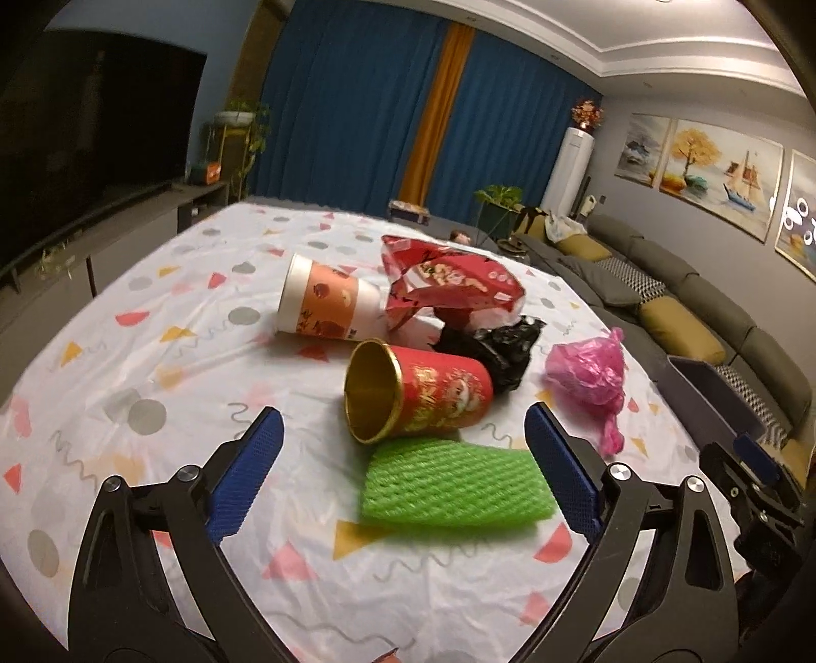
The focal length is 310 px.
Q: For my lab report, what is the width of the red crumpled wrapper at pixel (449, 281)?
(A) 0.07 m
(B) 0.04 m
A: (A) 0.07 m
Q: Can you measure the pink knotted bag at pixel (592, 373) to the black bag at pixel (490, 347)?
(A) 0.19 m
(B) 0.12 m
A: (B) 0.12 m
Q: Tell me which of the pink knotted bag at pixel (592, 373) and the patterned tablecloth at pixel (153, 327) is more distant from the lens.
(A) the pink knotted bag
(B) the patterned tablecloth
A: (A) the pink knotted bag
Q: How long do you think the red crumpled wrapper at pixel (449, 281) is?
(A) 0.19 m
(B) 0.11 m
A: (B) 0.11 m
